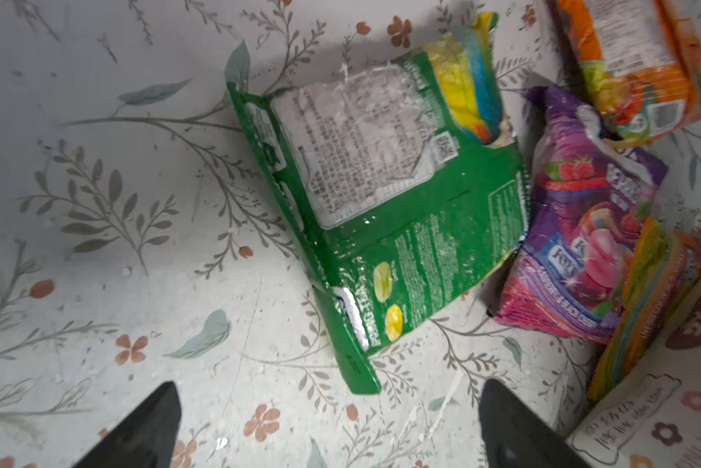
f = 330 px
the green packet near x=393, y=199 lateral offset relative to the gripper - Right: 30 mm.
Image-frame vertical shift to point the fingers at the green packet near x=393, y=199 - Up.
the green packet near x=393, y=199 depth along approach from the jaw tips - 71 mm.
